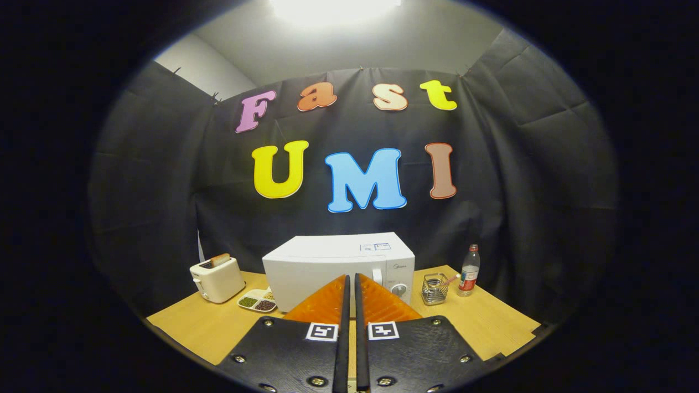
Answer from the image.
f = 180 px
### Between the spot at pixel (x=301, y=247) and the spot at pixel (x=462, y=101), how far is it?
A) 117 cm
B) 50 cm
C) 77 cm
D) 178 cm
A

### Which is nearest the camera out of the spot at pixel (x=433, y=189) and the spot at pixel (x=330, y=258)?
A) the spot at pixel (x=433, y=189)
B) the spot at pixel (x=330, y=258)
B

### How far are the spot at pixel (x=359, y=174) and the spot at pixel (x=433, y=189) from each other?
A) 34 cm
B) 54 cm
A

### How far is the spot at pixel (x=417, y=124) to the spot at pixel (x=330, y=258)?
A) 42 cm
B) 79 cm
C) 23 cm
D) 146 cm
B

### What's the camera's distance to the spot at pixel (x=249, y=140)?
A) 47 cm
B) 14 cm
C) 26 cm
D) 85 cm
D

